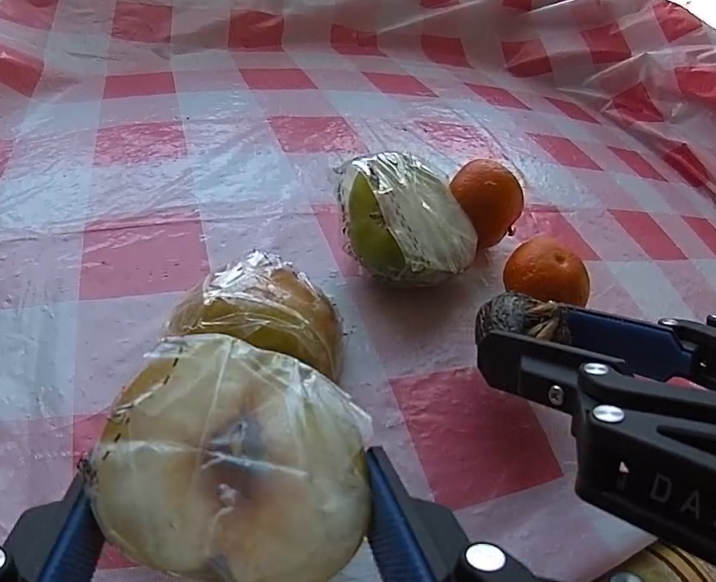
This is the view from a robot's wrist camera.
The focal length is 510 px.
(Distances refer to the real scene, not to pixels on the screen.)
Measured point to point, point (x=481, y=281) and point (x=16, y=56) are three hundred sixty-four millimetres apart.
Between point (x=145, y=308) and point (x=16, y=56), the greater distance from the camera belongs to point (x=16, y=56).
Point (x=307, y=501) appears at a camera distance of ninety-eight millimetres.
